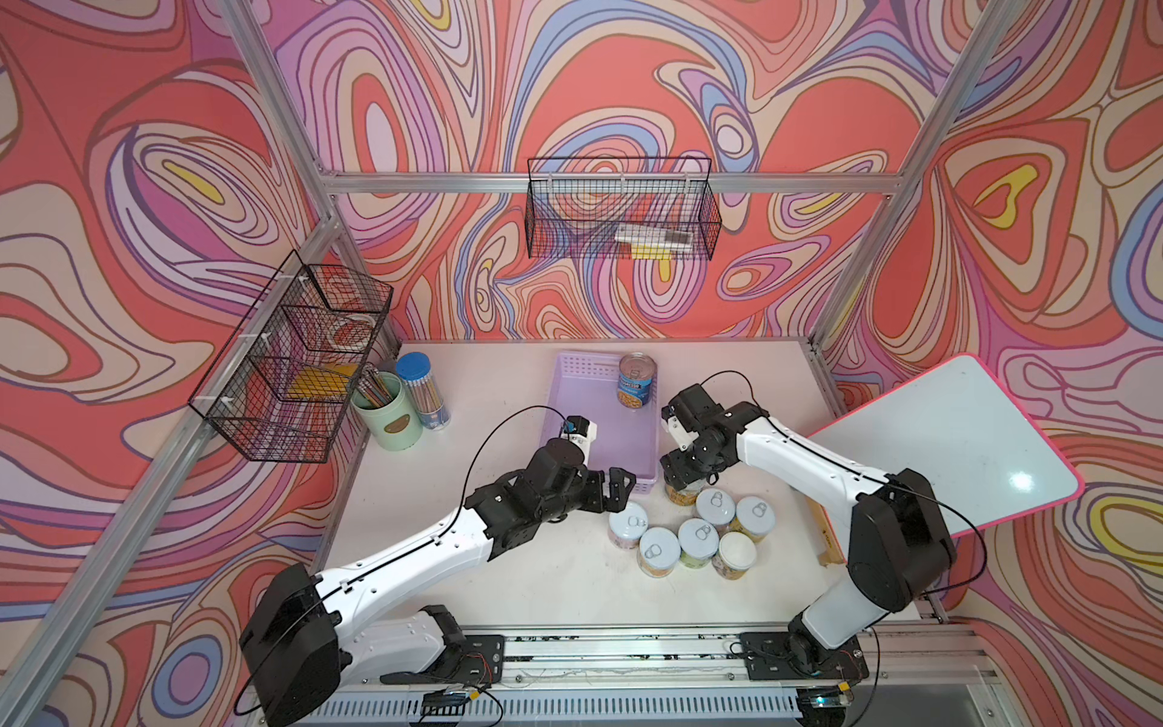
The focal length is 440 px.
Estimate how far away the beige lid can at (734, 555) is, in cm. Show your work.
True size ~ 8.9 cm
Edge pixels: (723, 577), (745, 533)
Size in pixels = sqrt((745 - 723)**2 + (577 - 533)**2) = 49 px
Depth = focal length * true size / size in pixels = 440 * 8.9 / 49 = 79.9 cm
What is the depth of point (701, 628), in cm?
79.9
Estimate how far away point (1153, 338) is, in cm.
52.8
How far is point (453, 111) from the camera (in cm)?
83.1
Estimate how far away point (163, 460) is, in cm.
57.6
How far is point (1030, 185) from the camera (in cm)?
67.0
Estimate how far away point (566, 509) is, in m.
0.647
